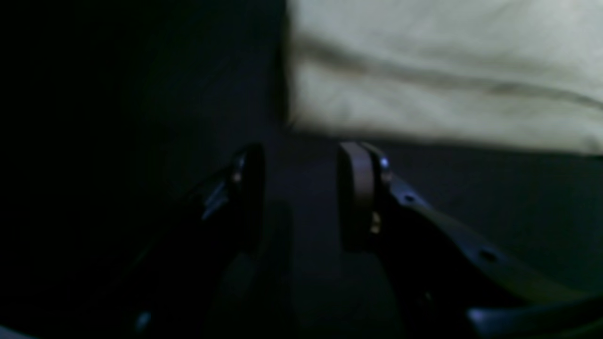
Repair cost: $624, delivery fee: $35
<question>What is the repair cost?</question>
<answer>The repair cost is $624.</answer>
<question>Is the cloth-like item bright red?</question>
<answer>No, it is a pale cream or off-white colour.</answer>
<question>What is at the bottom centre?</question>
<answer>It is a pair of dark gripper fingers, likely belonging to the camera's own gripper.</answer>
<question>What distance separates the spot at pixel x=203, y=168 from the point @ x=423, y=70? A rough figure will do. Spell it out.</question>
<answer>one hundred ninety-eight millimetres</answer>
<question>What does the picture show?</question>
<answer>A dim, blurry view shows dark gripper fingers below a pale, folded-looking item on a very dark surface.</answer>
<question>What's the 3D distance the spot at pixel x=241, y=58 to the spot at pixel x=158, y=67? A rough figure will do. Spell it out.</question>
<answer>fifty-eight millimetres</answer>
